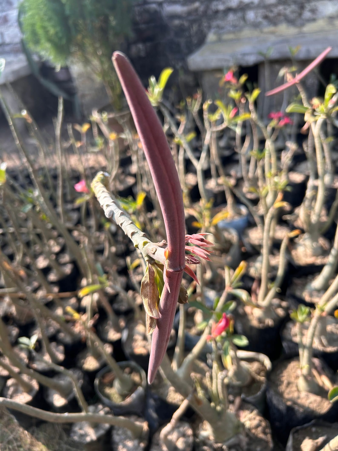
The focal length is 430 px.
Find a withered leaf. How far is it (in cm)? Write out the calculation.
Position in the image: (150, 293)
Edge pixels: (147, 263), (152, 317)
Apparent size = sqrt((152 - 147)**2 + (317 - 263)**2) = 54 px
Actual size ~ 3.8 cm
Depth = focal length * actual size / apparent size = 430 * 3.8 / 54 = 30.3 cm
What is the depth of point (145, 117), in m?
0.255
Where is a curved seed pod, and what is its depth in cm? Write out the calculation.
Position in the image: (166, 203)
Edge pixels: (125, 56), (152, 379)
Apparent size = sqrt((152 - 125)**2 + (379 - 56)**2) = 324 px
Actual size ~ 19.8 cm
Depth = focal length * actual size / apparent size = 430 * 19.8 / 324 = 26.3 cm
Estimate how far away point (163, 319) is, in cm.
30.4
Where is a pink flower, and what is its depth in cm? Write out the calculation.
Position in the image: (196, 251)
Edge pixels: (190, 276), (200, 233)
Apparent size = sqrt((200 - 190)**2 + (276 - 233)**2) = 44 px
Actual size ~ 3.0 cm
Depth = focal length * actual size / apparent size = 430 * 3.0 / 44 = 29.3 cm
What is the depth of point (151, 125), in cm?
25.6
